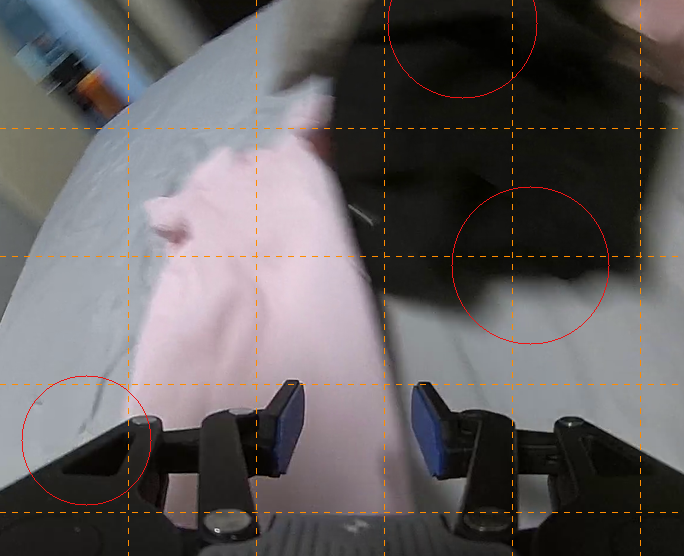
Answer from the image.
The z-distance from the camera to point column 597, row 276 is 243 mm.
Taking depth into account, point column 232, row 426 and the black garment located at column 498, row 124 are 267 mm apart.
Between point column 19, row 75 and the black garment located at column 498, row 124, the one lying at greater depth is point column 19, row 75.
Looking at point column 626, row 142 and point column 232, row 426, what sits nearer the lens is point column 232, row 426.
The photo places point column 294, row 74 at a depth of 409 mm.
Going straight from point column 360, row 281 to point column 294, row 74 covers 244 mm.
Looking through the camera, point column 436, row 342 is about 276 mm away.
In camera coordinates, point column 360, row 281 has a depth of 295 mm.
